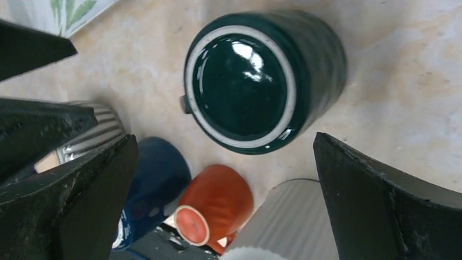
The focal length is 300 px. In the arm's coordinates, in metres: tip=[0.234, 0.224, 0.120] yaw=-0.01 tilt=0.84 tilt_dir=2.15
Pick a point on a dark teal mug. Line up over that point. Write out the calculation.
Dark teal mug: pixel (266, 64)
Spot straight below the gripper: (246, 127)
Offset right in the image ≈ 0.013 m
Offset up in the image ≈ 0.036 m
Image right, in the arm's axes = (cos(yaw), sin(yaw)) = (cos(-0.01), sin(-0.01)) = (1.000, -0.010)
Image up, in the arm's axes = (-sin(yaw), cos(yaw)) = (0.010, 1.000)
Move = offset right * image right + offset up * image up = 0.013 * (1.000, -0.010) + 0.036 * (0.010, 1.000) = (0.013, 0.036) m
Target = tip + move = (0.234, 0.224) + (0.013, 0.036) = (0.247, 0.260) m
Distance to move = sqrt(0.013^2 + 0.036^2) = 0.038 m
Lined up already (within 0.02 m)? 0.038 >= 0.02, so no
